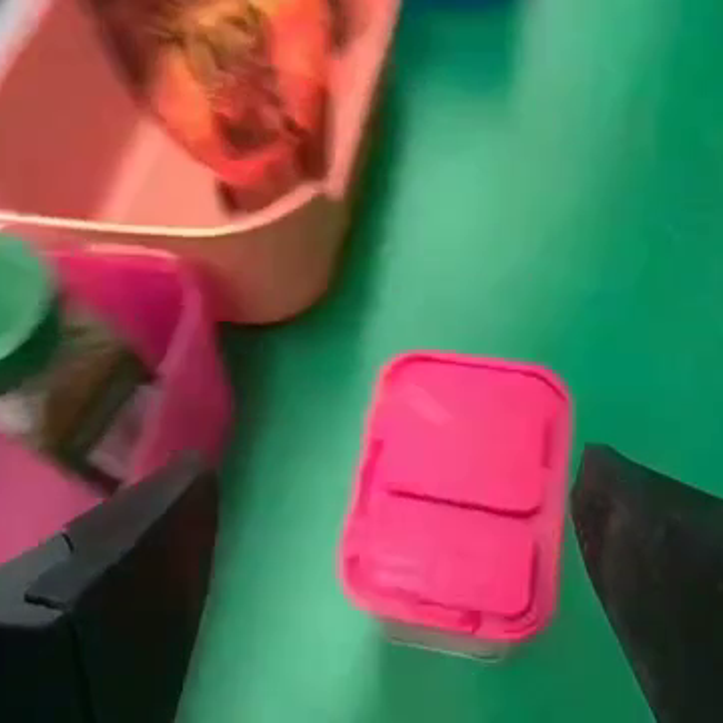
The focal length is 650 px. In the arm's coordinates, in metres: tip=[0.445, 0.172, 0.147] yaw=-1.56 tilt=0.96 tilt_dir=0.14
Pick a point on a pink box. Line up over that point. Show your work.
Pink box: pixel (458, 493)
Going straight down, the gripper lands at: (417, 562)
Gap right in the picture ≈ 0.011 m
Gap up in the picture ≈ 0.015 m
Picture right, in the arm's axes = (cos(yaw), sin(yaw)) = (cos(-1.56), sin(-1.56)) = (0.011, -1.000)
Picture up, in the arm's axes = (-sin(yaw), cos(yaw)) = (1.000, 0.011)
Move = gap right * picture right + gap up * picture up = 0.011 * (0.011, -1.000) + 0.015 * (1.000, 0.011) = (0.015, -0.011) m
New position = tip + move = (0.445, 0.172) + (0.015, -0.011) = (0.460, 0.161) m
Distance to move = sqrt(0.015^2 + (-0.011)^2) = 0.019 m
Lined up to begin with (within 0.02 m)? 0.019 < 0.02, so yes
